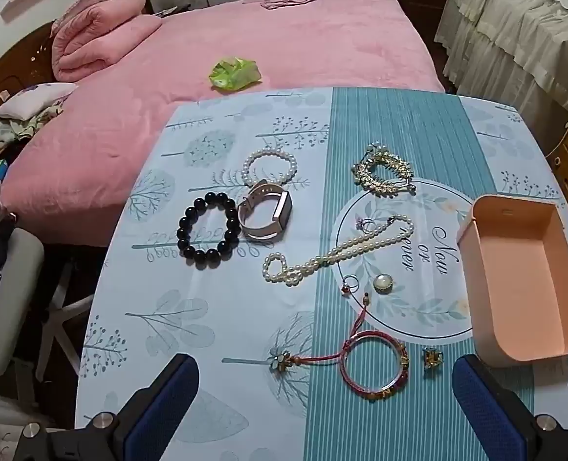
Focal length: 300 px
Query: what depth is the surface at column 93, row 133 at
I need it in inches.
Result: Roughly 33.2in
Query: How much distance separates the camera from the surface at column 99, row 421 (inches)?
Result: Roughly 2.4in
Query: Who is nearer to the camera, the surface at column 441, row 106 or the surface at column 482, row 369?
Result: The surface at column 482, row 369
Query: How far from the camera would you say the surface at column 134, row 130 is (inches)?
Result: Roughly 30.6in
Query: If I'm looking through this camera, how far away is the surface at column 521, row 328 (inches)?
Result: Roughly 8.9in
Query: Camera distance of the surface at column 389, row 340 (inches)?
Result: Roughly 9.7in
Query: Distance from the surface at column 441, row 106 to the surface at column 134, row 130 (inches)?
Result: Roughly 30.9in
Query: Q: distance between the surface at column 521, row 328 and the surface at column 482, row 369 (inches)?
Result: Roughly 9.2in
